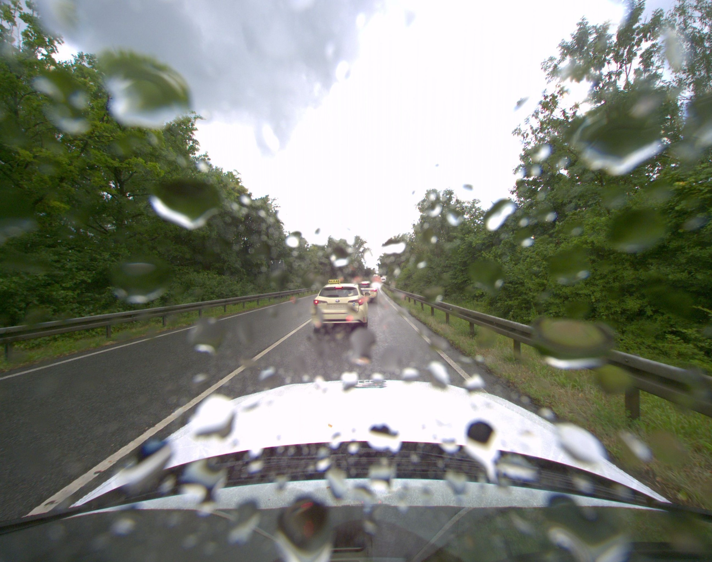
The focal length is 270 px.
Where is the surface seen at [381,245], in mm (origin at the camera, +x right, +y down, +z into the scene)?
(4736, -7700, 60873)

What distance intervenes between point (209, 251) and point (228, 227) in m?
2.36

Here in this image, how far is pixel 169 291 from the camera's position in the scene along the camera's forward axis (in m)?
13.0

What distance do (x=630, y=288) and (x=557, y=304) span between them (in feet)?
5.93

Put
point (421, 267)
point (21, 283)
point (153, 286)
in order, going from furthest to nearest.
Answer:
point (421, 267) → point (153, 286) → point (21, 283)

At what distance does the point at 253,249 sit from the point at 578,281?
1052 inches

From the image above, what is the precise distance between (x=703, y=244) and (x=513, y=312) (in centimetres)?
521

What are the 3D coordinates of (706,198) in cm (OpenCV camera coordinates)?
(622, -144, 480)

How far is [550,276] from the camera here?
359 inches

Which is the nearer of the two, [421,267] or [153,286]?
[153,286]

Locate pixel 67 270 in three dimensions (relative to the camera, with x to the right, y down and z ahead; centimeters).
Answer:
(-946, -27, 858)

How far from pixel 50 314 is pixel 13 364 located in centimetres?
315

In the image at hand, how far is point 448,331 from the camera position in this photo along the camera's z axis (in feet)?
23.7

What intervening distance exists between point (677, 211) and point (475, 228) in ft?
43.8

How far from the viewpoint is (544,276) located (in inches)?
346

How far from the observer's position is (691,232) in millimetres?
5308

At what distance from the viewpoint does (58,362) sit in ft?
17.9

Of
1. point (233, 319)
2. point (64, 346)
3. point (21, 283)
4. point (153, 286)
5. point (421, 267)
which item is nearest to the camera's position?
point (64, 346)

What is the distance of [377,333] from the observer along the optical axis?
7638mm

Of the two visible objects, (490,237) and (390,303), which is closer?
(490,237)

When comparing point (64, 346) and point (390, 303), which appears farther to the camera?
point (390, 303)

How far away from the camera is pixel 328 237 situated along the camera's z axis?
6825 cm

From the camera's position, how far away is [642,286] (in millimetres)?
6405
